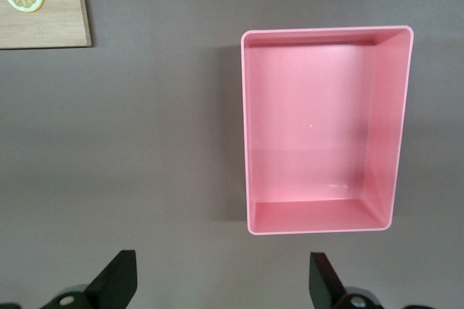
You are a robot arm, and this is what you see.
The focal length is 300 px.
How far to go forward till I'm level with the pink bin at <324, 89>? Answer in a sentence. Depth-wise, along the approach, the pink bin at <324, 89> lies in front of the fingers by 14.8 in.
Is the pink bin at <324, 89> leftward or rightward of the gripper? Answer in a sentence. To center on the pink bin at <324, 89>, the arm must translate right.
